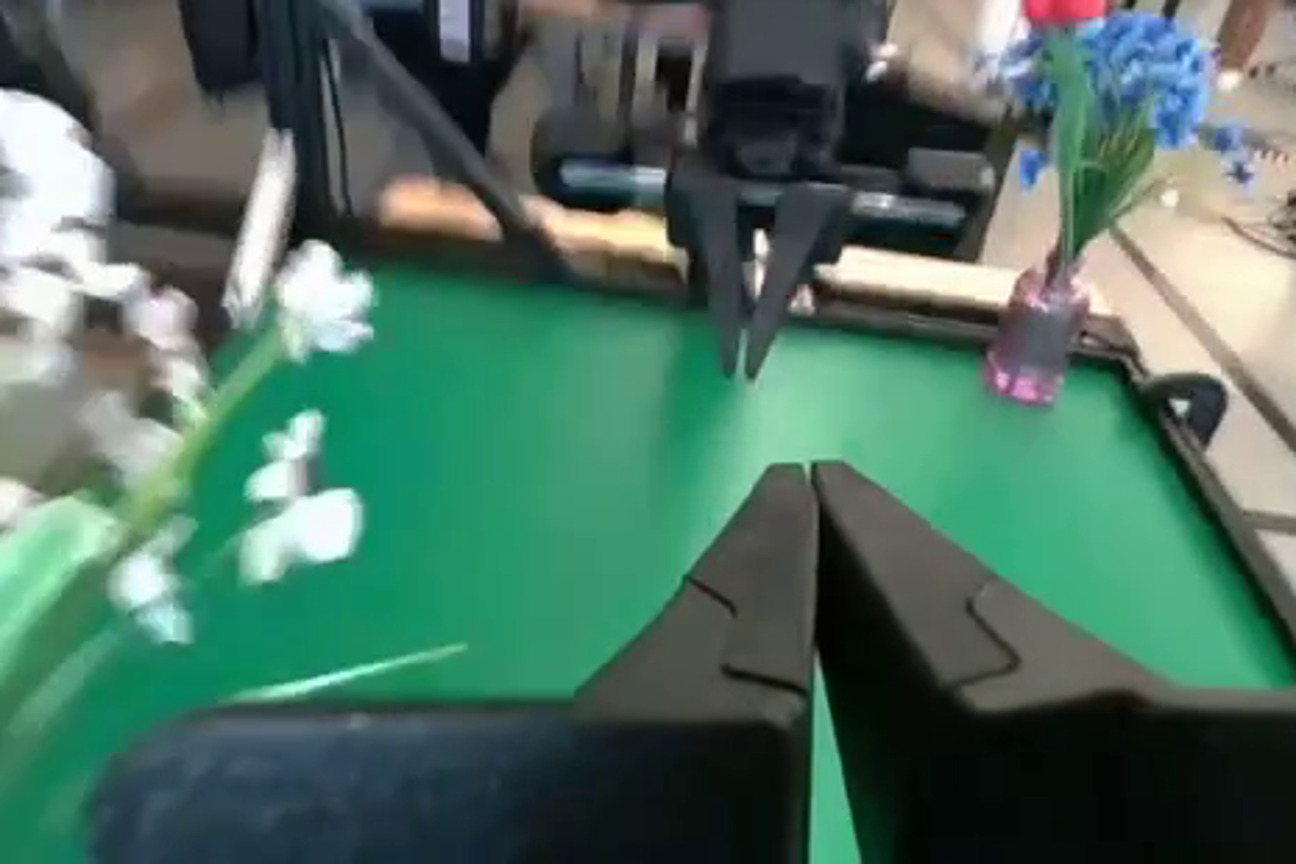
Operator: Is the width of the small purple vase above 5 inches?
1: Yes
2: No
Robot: 2
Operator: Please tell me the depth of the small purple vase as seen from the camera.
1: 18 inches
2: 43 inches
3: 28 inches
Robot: 3
